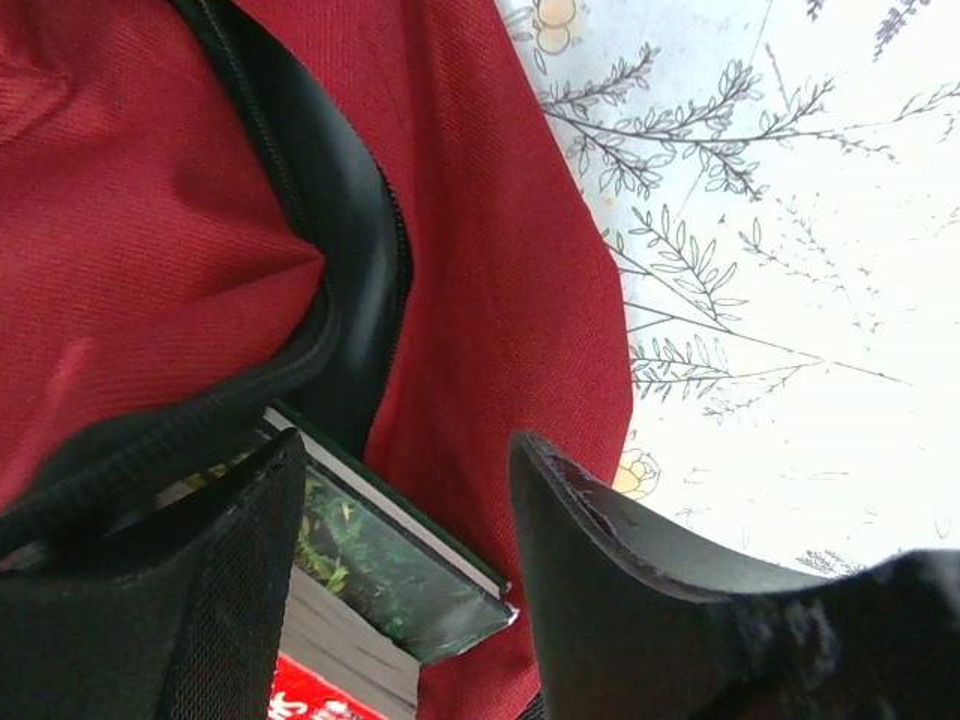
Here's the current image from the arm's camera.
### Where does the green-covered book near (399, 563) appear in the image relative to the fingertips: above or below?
Below.

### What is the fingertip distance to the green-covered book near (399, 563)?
1.7 inches.

